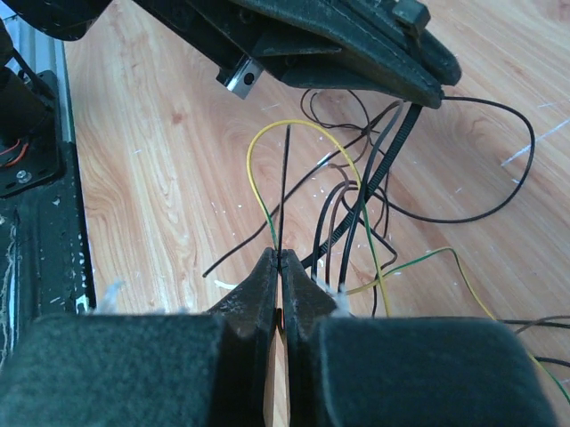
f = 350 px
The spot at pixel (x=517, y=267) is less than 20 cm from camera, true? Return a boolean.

false

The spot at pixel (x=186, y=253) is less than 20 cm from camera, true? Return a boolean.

false

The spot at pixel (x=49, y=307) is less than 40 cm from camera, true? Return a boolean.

true

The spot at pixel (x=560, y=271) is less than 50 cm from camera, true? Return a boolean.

true

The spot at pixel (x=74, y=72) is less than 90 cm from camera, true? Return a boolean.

true

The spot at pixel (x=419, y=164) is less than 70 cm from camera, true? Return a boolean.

true

